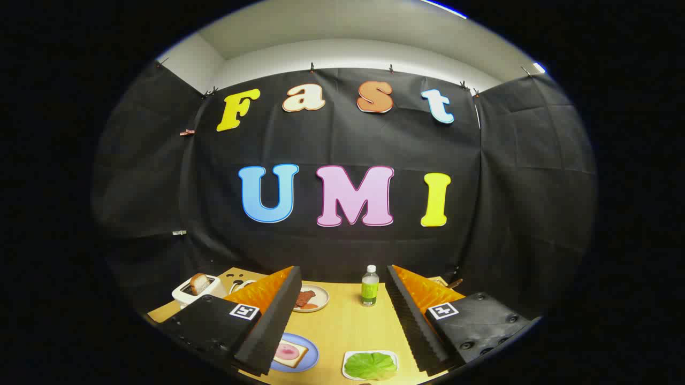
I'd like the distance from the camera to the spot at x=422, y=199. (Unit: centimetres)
approximately 77.4 cm
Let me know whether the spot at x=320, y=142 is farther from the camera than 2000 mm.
no
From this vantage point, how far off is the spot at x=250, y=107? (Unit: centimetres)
approximately 76.1 cm
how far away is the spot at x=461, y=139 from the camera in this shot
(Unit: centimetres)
approximately 76.4 cm
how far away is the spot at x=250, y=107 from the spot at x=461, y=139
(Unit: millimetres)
approximately 1212 mm
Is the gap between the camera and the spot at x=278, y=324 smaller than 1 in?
no
